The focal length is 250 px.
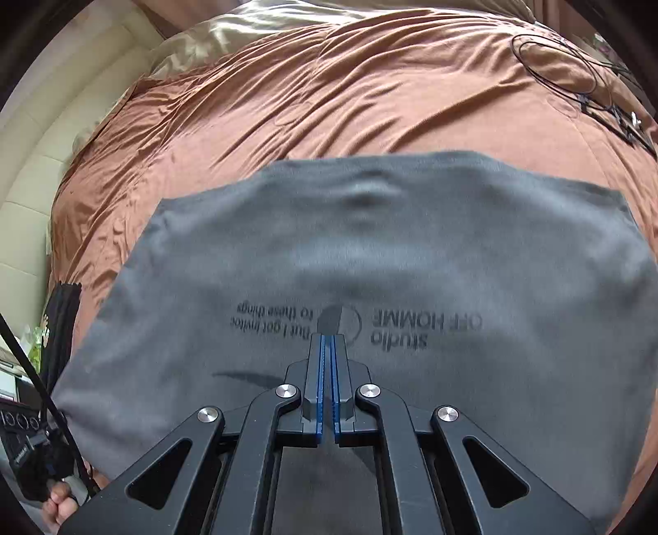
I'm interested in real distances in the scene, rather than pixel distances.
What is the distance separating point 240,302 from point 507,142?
0.865 feet

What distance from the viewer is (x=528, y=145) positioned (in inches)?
6.39

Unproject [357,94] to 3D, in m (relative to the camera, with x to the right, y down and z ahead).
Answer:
(0.038, -0.219, 0.258)

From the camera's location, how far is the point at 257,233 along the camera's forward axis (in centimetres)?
19.7

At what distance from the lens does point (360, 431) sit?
0.07 meters

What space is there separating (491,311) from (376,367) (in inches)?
2.69

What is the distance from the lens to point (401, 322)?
0.14m

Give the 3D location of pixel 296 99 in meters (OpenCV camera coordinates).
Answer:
(-0.041, -0.249, 0.305)

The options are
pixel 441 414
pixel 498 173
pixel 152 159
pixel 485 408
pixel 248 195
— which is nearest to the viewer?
pixel 441 414

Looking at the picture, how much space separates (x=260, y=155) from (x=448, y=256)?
0.23 meters

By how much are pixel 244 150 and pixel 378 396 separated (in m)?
0.31

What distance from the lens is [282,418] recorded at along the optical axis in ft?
0.25

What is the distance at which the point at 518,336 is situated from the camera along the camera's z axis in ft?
0.35

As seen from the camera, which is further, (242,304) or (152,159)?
(152,159)

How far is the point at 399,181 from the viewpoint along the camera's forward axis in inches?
6.71

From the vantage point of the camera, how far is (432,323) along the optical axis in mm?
128

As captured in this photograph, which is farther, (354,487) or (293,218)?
(293,218)

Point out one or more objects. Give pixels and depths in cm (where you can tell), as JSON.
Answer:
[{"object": "cream padded wall", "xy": [29, 172]}, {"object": "brown blanket", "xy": [329, 103], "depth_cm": 26.4}, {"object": "grey T-shirt", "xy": [411, 247], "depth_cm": 15.1}, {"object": "coiled black cable", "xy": [575, 73]}]
